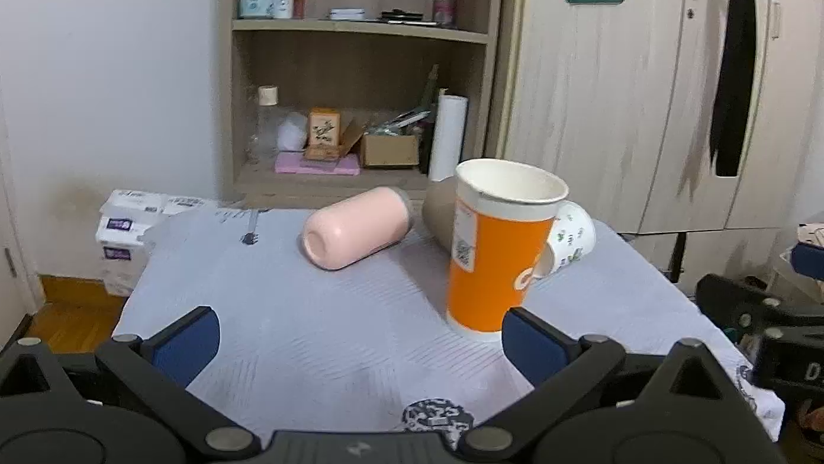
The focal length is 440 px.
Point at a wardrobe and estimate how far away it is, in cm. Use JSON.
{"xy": [611, 92], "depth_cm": 72.3}
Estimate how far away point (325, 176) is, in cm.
89.6
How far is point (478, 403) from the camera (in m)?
0.28
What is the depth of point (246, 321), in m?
0.35
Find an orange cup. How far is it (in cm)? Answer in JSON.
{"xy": [506, 204], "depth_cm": 28.7}
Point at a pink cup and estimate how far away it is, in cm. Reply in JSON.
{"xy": [348, 230], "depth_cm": 41.7}
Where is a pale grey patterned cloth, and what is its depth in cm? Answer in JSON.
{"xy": [319, 348], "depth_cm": 32.9}
